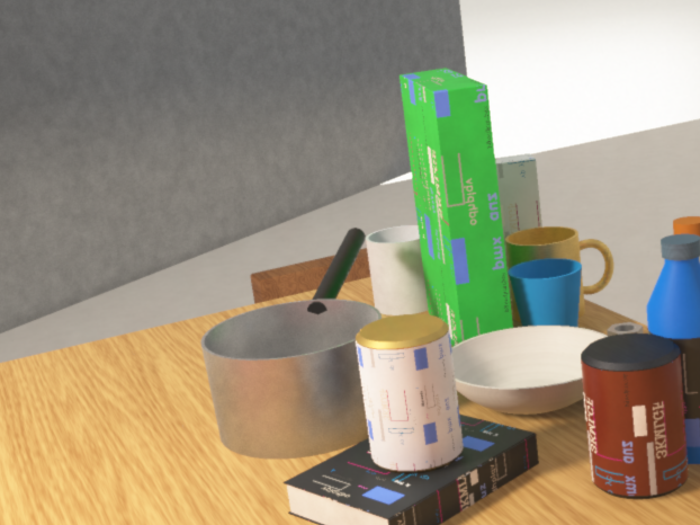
Distance of the pot at x=293, y=388 from the lens? Tell me briefly.

The pot at x=293, y=388 lies at roughly 106.9 centimetres from the camera.

How far away from the viewer does the box at x=457, y=202 sit? Tell me briefly.

From the viewpoint of this photo, the box at x=457, y=202 is 121.8 centimetres away.

Camera distance of the can at x=410, y=393? Tell me briefly.

The range from the camera to the can at x=410, y=393 is 93.8 centimetres.

